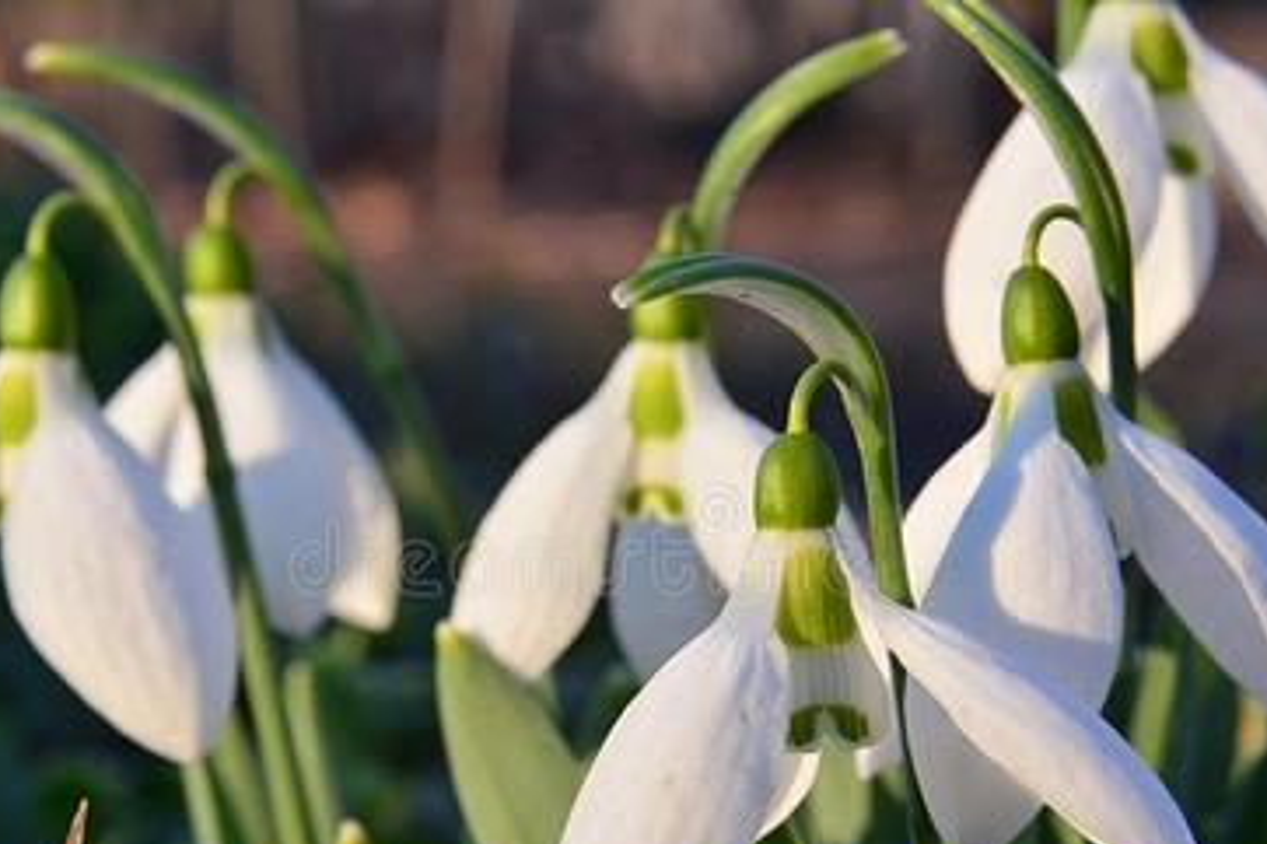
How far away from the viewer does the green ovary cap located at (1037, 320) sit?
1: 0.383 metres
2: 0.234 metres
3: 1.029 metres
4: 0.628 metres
2

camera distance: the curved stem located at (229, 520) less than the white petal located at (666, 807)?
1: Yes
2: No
2

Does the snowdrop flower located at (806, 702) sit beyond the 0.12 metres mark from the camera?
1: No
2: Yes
2

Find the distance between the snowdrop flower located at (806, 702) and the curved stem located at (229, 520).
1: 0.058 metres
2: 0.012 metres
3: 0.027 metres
1

